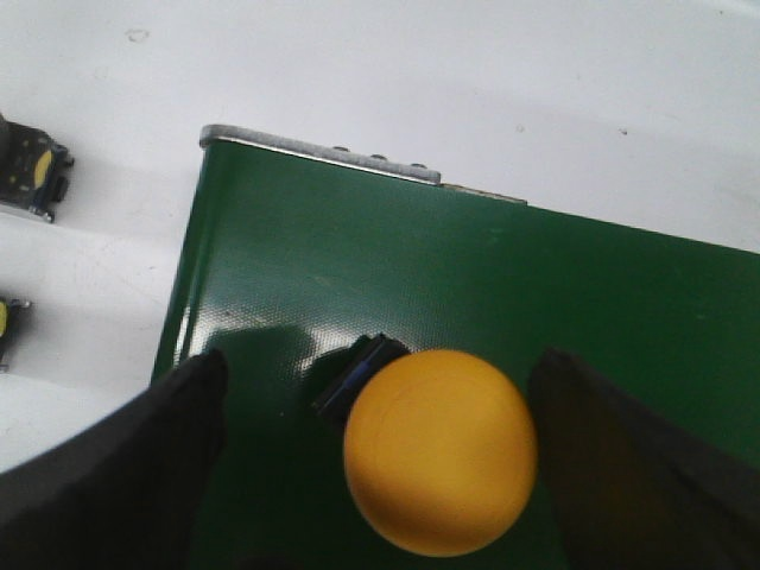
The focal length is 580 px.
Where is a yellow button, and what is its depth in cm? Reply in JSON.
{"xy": [439, 439], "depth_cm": 11.2}
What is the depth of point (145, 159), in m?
0.254
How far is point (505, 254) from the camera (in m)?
0.201
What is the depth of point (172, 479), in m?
0.087
